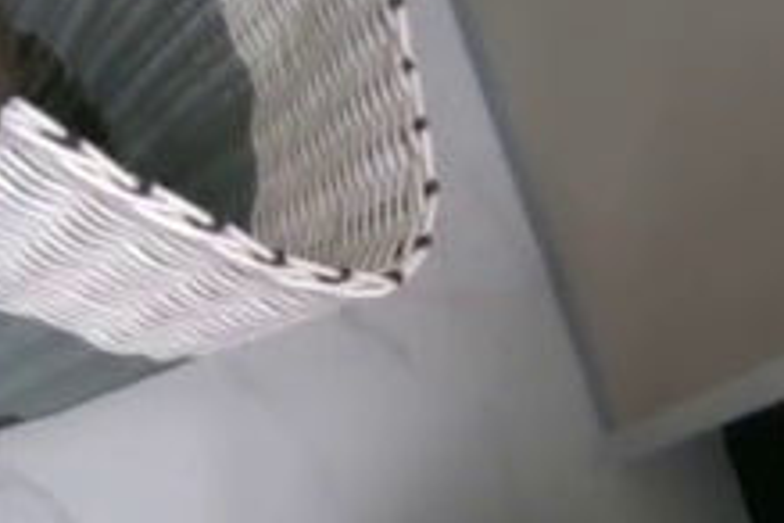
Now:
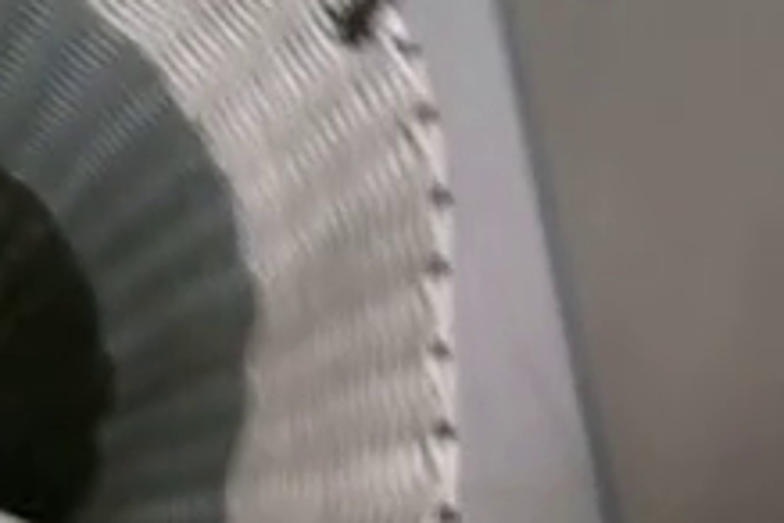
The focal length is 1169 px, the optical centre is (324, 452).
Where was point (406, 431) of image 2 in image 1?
[390, 135]
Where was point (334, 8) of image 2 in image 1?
out of view
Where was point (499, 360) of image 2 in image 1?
[449, 177]
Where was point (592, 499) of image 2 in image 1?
[549, 293]
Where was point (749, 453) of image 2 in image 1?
[680, 223]
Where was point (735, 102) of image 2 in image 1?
out of view
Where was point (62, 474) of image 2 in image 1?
hidden
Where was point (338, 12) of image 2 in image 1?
out of view
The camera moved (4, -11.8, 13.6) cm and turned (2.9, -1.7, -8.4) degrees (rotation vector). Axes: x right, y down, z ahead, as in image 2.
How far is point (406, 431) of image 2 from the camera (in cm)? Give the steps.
Same point in image 1: (390, 135)
Lens distortion: small
Without the rotation = (390, 135) rotated by (-2.9, 1.7, 8.4) degrees = (465, 212)
Disparity in y = 212 - 431 = -219 px
Pixels from centre = 212 - 452 = -240 px
Depth = (focal length * move down - pixels from centre * move ahead) / disparity = (1169 * (-11.8) - (-240) * 13.6) / (-219) = (-13794.2 - (-3264)) / (-219) = -10530.2 / (-219) = 48.1 cm
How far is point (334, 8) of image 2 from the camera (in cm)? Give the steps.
Same point in image 1: out of view, so can't triangulate
Depth by eye: about 50.5 cm
